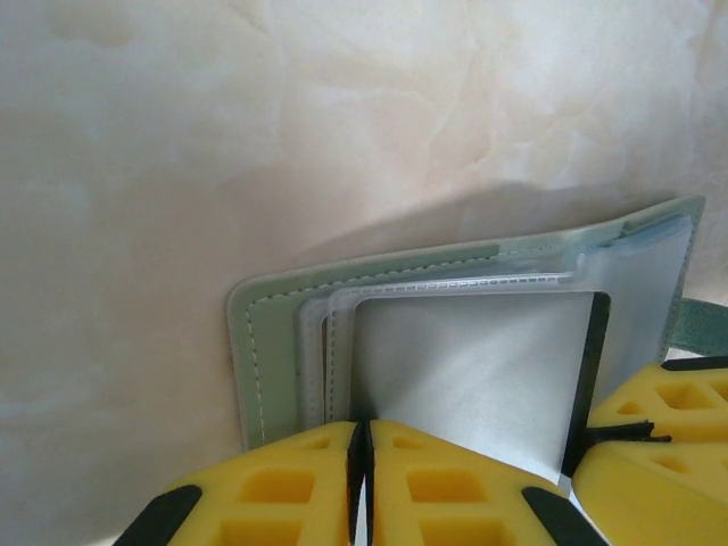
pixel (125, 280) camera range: 2.7 in.
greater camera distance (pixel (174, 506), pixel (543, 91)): Pixel (543, 91).
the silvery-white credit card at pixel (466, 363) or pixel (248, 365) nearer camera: Pixel (248, 365).
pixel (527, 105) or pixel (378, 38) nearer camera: Pixel (378, 38).
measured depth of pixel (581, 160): 4.5 in.
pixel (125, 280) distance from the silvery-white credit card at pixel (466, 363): 2.8 in.
